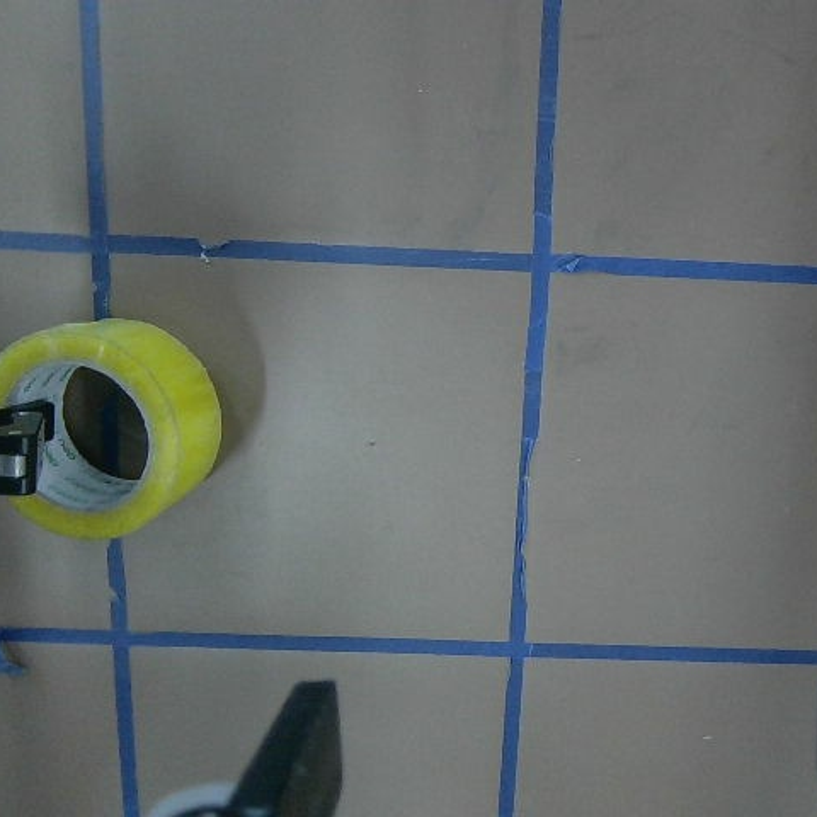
<question>What is the forward (approach-axis) distance from the jaw tips to the tape @ [87, 502] (cm)?</question>
<answer>~26.7 centimeters</answer>
<question>How much lateral travel brings the tool tip in line with the tape @ [87, 502] (cm)?</question>
<answer>24.5 centimeters left</answer>
